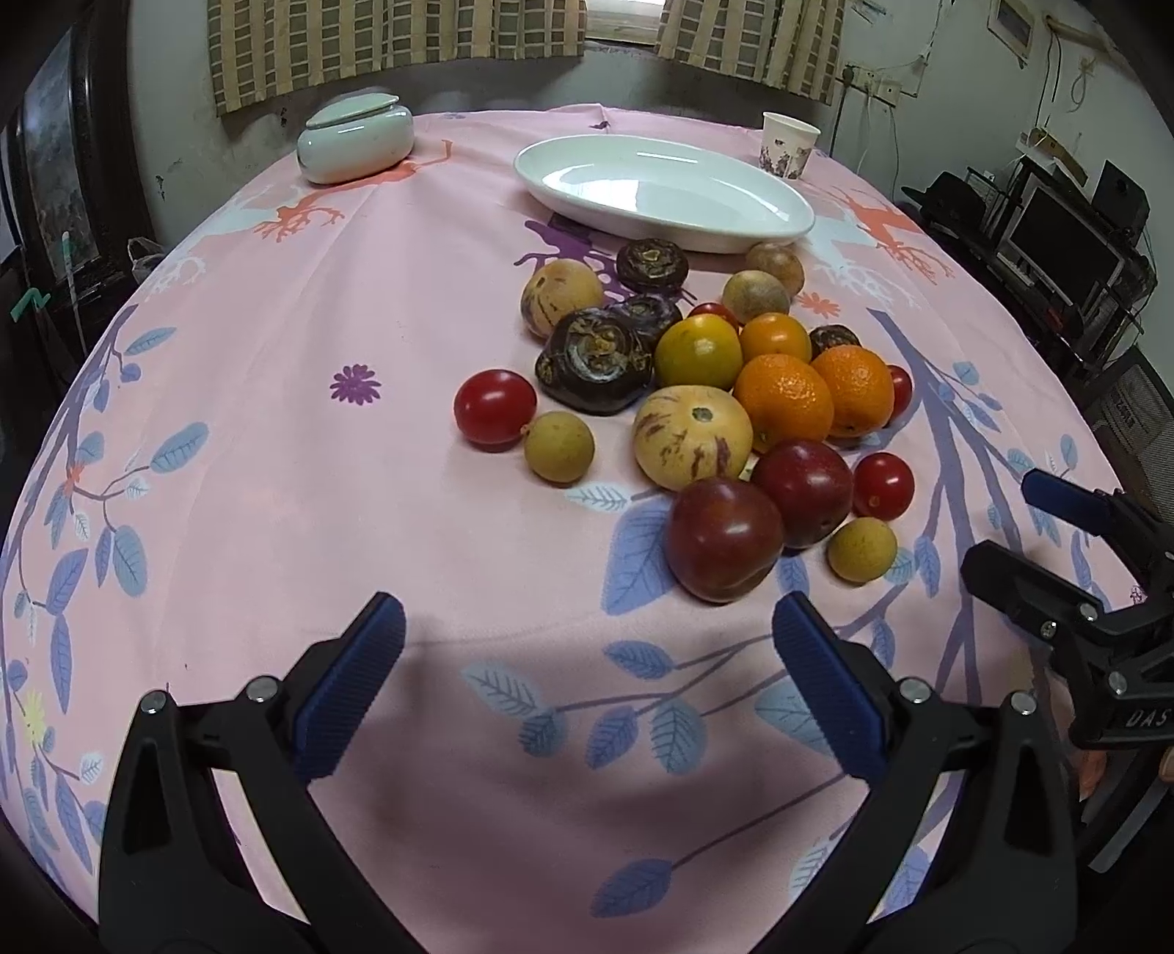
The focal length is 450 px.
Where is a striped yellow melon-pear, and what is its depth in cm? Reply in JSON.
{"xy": [692, 437], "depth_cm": 15.2}
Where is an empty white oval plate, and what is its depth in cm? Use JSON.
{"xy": [665, 186], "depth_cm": 35.7}
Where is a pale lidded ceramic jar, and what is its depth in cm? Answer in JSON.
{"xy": [356, 138], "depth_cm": 32.7}
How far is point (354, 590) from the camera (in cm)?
13.6
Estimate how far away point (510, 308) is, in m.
0.233
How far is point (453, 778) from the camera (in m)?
0.104
